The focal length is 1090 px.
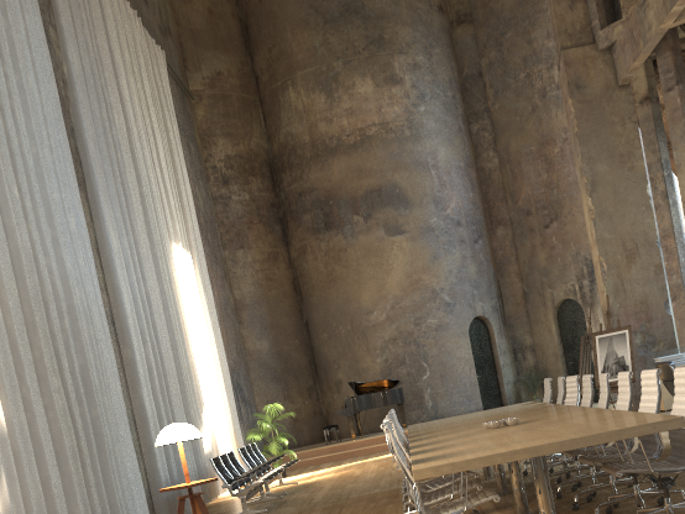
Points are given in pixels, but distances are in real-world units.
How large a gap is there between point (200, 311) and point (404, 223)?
7278 mm

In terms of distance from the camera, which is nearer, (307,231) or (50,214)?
(50,214)

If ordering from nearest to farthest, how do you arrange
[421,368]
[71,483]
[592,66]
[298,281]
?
[71,483]
[592,66]
[421,368]
[298,281]

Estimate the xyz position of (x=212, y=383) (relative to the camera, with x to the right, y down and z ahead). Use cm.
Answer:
(-234, 226, 1964)

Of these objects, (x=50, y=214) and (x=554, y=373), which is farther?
(x=554, y=373)

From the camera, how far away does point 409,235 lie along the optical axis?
26.1m

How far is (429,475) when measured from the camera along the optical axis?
6119 millimetres

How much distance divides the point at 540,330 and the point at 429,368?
10.9 feet

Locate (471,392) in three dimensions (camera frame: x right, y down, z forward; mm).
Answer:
(3080, 3190, 25810)

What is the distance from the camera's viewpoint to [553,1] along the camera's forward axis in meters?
20.0

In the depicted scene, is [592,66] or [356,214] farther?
[356,214]

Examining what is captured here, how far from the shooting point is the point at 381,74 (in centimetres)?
2657

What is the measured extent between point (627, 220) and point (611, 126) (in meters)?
1.65

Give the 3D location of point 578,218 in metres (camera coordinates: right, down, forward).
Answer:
(5.60, -0.93, 26.14)

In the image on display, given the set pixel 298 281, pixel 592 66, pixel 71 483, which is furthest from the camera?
pixel 298 281

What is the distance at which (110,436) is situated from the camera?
1244cm

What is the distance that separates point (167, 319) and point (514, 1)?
13.9 m

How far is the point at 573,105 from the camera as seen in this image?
19636 millimetres

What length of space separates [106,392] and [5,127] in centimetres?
307

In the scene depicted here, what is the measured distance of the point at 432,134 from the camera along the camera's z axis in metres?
26.7

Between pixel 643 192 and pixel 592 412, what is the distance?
11.7 meters

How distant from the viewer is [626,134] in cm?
1953

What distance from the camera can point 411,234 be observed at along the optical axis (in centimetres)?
2609
